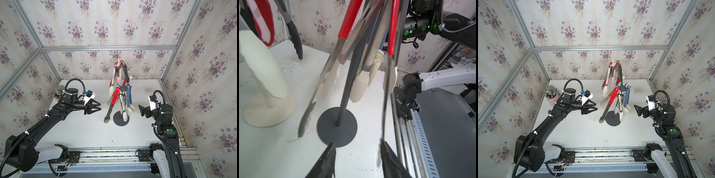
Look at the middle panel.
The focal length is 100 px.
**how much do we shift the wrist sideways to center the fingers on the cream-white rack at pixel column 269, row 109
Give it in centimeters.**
Left 29.3 cm.

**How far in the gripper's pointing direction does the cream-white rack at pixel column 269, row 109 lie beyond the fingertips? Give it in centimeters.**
20.5 cm.

